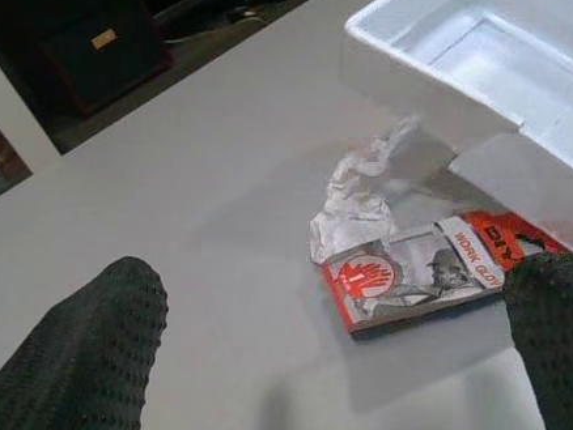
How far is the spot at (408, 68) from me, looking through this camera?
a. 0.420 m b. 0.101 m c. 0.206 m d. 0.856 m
c
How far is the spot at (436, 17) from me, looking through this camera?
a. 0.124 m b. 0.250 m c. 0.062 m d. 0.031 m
b
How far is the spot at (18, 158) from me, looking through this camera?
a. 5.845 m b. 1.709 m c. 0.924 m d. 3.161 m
c
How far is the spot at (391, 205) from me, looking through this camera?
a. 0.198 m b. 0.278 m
b
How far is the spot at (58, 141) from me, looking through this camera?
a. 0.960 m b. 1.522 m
a
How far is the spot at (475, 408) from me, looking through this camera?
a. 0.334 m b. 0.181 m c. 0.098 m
b
